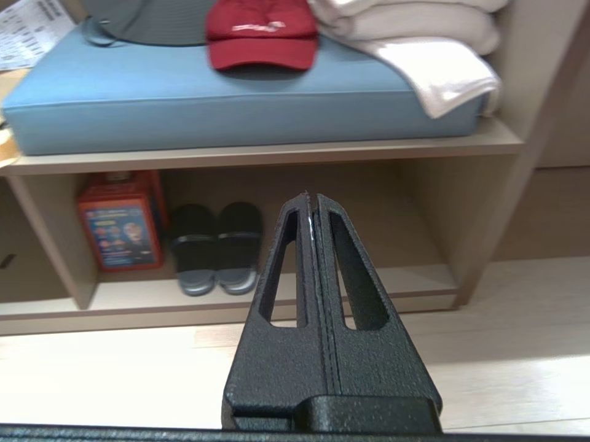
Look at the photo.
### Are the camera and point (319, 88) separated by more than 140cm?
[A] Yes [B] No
B

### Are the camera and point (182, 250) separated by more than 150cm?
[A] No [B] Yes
A

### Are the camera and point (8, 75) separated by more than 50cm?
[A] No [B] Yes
B

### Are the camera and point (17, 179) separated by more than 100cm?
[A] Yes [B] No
B

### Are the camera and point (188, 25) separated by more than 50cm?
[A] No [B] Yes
B

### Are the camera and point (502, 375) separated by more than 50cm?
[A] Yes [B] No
A

